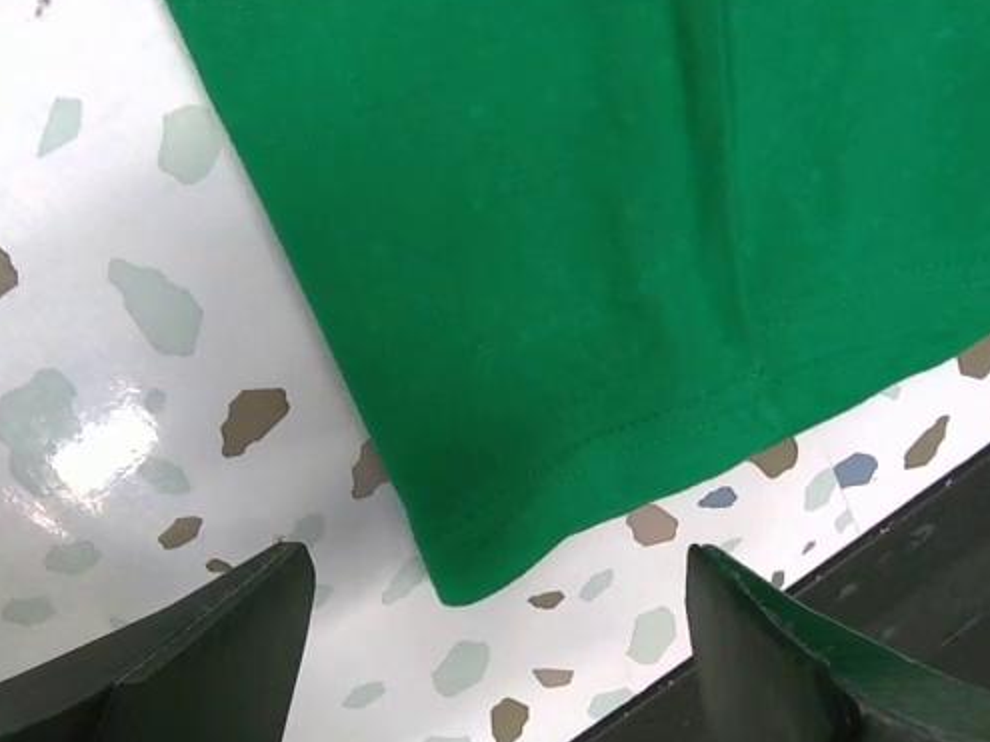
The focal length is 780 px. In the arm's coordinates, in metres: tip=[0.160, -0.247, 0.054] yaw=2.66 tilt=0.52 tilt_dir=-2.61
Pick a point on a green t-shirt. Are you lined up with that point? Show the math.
Green t-shirt: pixel (687, 183)
Where the gripper would land: (450, 463)
Gap right in the picture ~ 0.057 m
Gap up in the picture ~ 0.064 m
Picture right, in the arm's axes = (cos(yaw), sin(yaw)) = (cos(2.66), sin(2.66)) = (-0.886, 0.463)
Picture up, in the arm's axes = (-sin(yaw), cos(yaw)) = (-0.463, -0.886)
Move = gap right * picture right + gap up * picture up = 0.057 * (-0.886, 0.463) + 0.064 * (-0.463, -0.886) = (-0.080, -0.030) m
Goal = tip + move = (0.160, -0.247) + (-0.080, -0.030) = (0.080, -0.277) m
Distance to move = sqrt((-0.080)**2 + (-0.030)**2) = 0.085 m
Lined up (within 0.02 m)? 0.085 >= 0.02, so no
